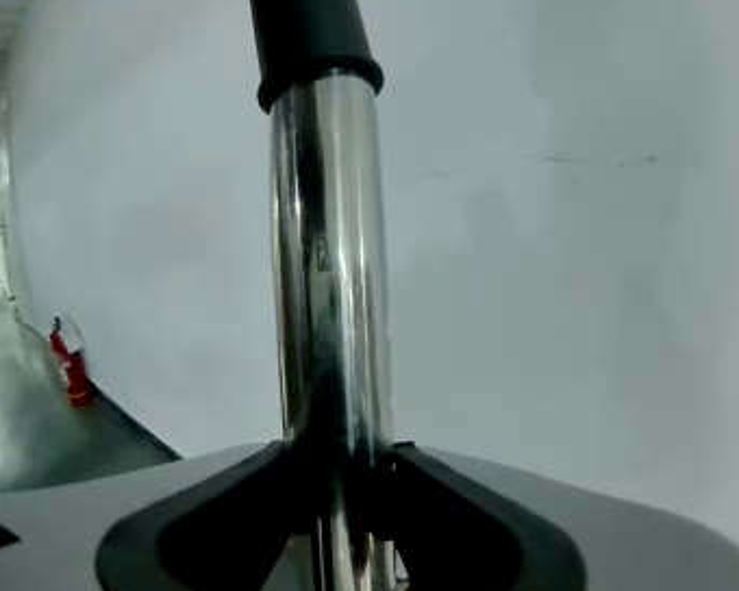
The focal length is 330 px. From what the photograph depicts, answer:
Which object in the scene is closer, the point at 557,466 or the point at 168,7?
the point at 557,466

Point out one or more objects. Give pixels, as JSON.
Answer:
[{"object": "wand", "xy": [324, 324]}]

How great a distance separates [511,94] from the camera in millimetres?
327

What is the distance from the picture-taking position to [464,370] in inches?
17.73

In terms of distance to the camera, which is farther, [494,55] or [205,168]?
[205,168]

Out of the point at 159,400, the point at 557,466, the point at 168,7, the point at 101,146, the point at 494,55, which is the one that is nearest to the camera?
the point at 494,55

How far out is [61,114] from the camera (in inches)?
33.45

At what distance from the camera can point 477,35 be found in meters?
0.318

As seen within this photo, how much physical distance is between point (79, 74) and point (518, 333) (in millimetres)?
1470

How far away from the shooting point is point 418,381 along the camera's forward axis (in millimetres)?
486

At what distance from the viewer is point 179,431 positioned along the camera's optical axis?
938 mm

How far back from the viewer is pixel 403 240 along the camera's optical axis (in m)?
0.438

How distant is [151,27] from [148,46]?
0.050 meters

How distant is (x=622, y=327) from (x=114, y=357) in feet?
4.877

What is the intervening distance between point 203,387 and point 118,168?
0.649 meters

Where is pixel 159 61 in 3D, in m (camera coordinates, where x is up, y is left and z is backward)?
(0.530, 0.470, -0.553)

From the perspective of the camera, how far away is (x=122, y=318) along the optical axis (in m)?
0.911

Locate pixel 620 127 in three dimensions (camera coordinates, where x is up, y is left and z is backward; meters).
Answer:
(0.178, -0.277, -0.286)
